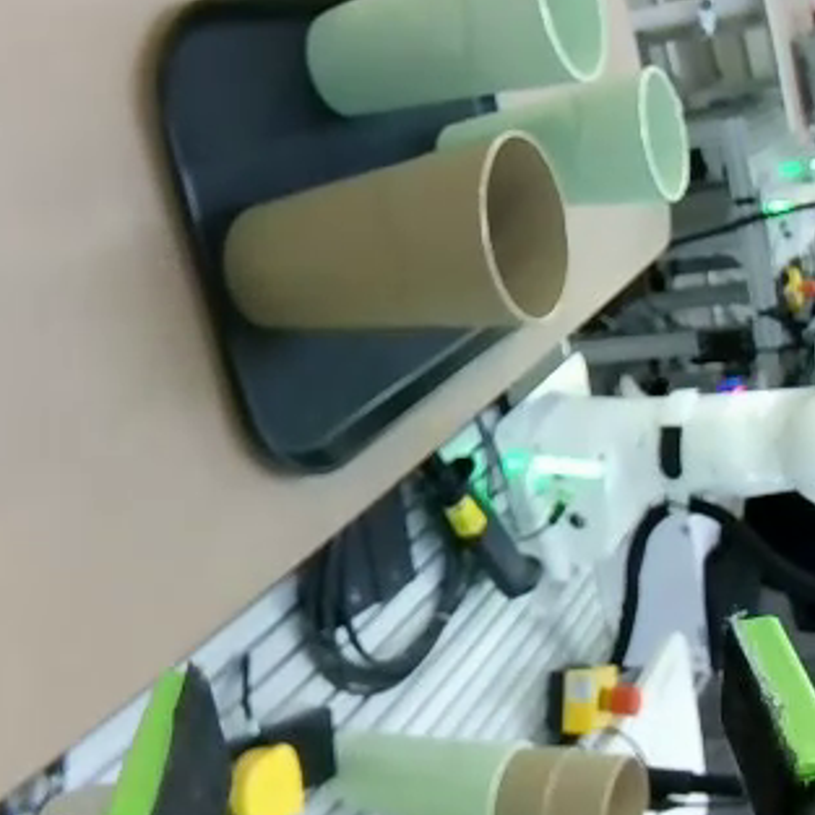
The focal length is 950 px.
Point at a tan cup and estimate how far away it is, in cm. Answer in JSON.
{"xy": [451, 238], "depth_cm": 38.9}
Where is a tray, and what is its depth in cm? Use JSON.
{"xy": [253, 136], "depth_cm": 50.3}
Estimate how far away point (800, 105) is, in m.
2.115
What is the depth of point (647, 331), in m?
2.751
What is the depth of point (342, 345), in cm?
55.3
